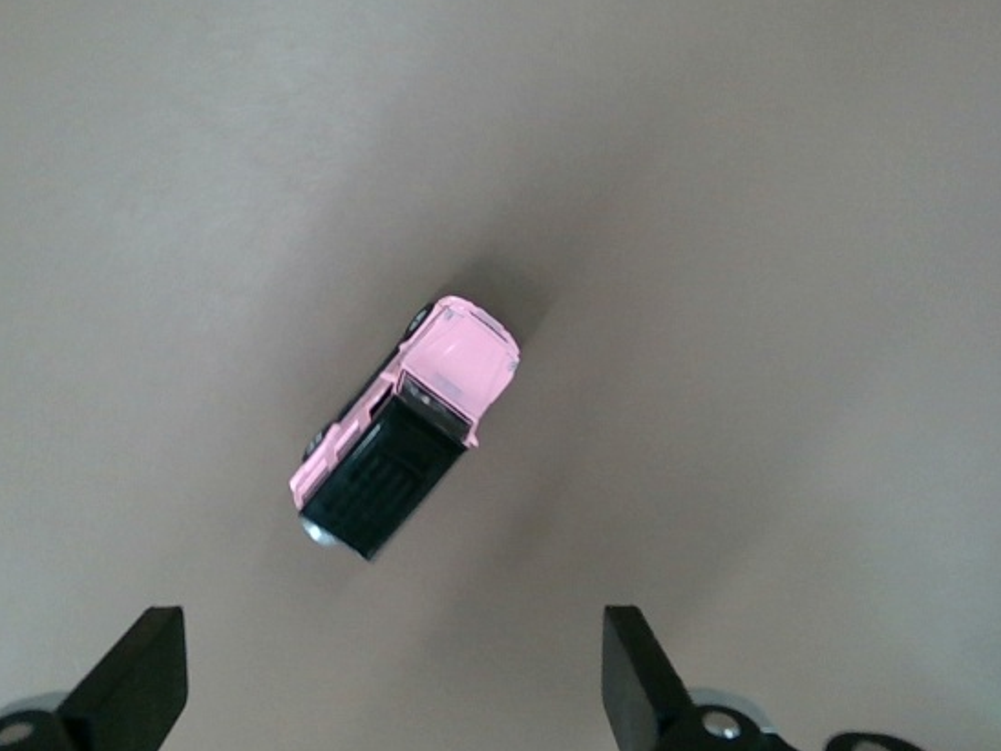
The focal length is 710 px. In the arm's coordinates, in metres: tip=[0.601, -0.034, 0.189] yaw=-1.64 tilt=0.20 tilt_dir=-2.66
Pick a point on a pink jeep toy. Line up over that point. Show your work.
Pink jeep toy: pixel (402, 428)
Going straight down, the gripper lands at: (379, 402)
Error right in the image ≈ 0.010 m
Error up in the image ≈ -0.010 m
Image right, in the arm's axes = (cos(yaw), sin(yaw)) = (cos(-1.64), sin(-1.64)) = (-0.069, -0.998)
Image up, in the arm's axes = (-sin(yaw), cos(yaw)) = (0.998, -0.069)
Move = error right × image right + error up × image up = 0.010 × (-0.069, -0.998) + (-0.010) × (0.998, -0.069) = (-0.011, -0.009) m
New position = tip + move = (0.601, -0.034) + (-0.011, -0.009) = (0.590, -0.043) m
Length of the move = √((-0.011)² + (-0.009)²) = 0.014 m
Already lined up (within 0.02 m)? 0.014 < 0.02, so yes
